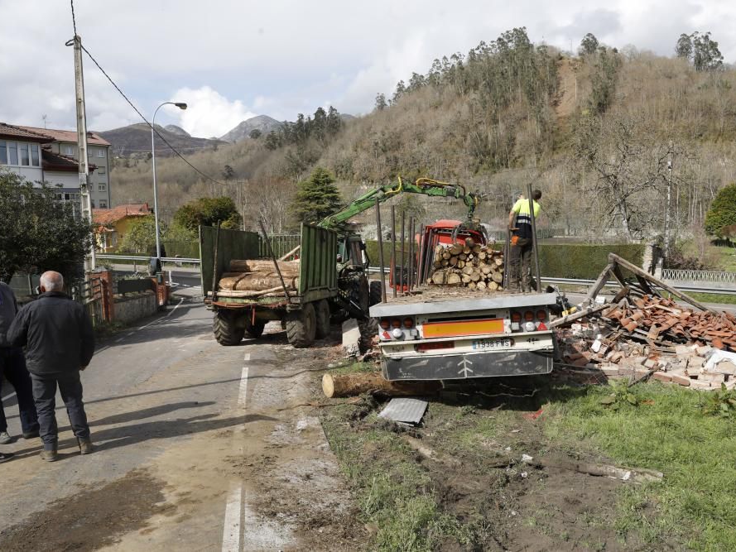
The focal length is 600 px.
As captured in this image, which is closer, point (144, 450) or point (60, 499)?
point (60, 499)

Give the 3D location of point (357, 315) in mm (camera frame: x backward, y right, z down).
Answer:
(-14357, -262, 954)

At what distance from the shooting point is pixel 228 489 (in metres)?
4.70

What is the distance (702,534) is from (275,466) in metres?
3.26

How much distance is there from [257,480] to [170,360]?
646 cm

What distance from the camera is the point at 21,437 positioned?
20.2 ft

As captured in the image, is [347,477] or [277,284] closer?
[347,477]

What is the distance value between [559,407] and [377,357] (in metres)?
3.55

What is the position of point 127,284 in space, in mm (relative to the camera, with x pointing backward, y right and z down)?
(-18215, -7406, 255)

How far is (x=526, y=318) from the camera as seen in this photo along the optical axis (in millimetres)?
6560

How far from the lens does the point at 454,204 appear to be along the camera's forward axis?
171 ft

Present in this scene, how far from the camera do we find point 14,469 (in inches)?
206

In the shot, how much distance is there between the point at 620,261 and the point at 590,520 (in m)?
7.05

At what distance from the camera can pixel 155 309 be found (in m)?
19.9

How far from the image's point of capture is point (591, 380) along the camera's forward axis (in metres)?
8.26

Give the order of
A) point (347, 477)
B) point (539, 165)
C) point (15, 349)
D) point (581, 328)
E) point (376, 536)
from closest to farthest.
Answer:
point (376, 536) < point (347, 477) < point (15, 349) < point (581, 328) < point (539, 165)

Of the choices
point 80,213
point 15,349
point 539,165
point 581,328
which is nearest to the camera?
point 15,349

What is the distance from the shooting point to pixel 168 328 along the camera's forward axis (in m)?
15.7

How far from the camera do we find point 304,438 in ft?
19.9

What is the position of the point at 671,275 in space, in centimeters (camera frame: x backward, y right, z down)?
(-2380, 1189, -3)

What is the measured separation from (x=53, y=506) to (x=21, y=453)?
5.22 ft

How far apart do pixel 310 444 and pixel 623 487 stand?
110 inches

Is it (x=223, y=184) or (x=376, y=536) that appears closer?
(x=376, y=536)
